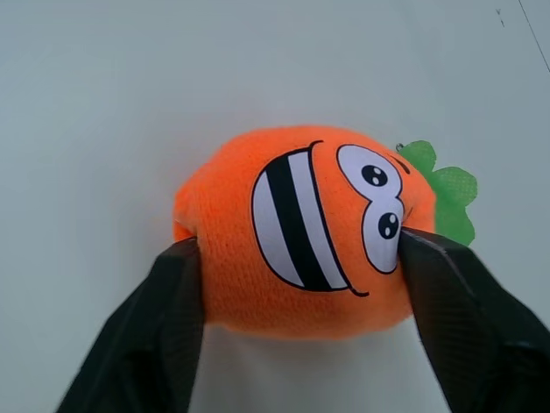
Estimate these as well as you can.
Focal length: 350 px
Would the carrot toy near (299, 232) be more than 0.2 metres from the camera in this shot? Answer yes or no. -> No
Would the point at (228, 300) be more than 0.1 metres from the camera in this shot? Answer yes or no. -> No
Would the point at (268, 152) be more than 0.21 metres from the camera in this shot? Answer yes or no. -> No
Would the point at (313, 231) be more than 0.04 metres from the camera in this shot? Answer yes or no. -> Yes
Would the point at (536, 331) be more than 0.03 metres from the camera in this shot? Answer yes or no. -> Yes
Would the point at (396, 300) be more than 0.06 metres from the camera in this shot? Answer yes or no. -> Yes
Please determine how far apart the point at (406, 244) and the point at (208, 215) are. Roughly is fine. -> 0.05 metres
